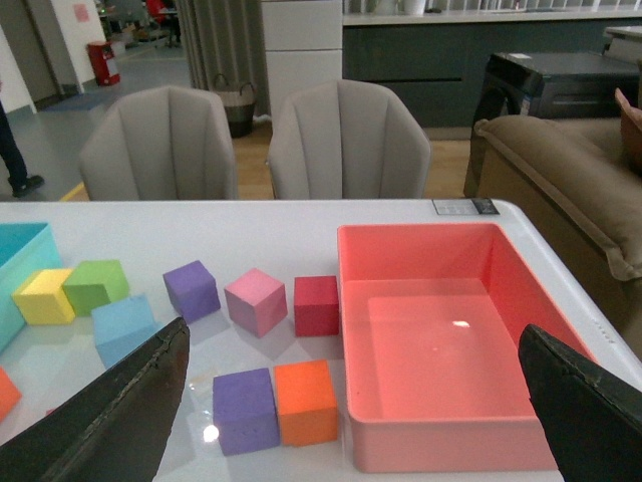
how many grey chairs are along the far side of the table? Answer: Two chairs
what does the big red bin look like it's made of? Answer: It looks like it's made of plastic.
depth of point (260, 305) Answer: 21.3 inches
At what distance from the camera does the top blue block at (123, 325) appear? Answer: 18.9 inches
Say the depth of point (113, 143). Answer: 46.0 inches
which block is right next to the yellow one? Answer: The green block
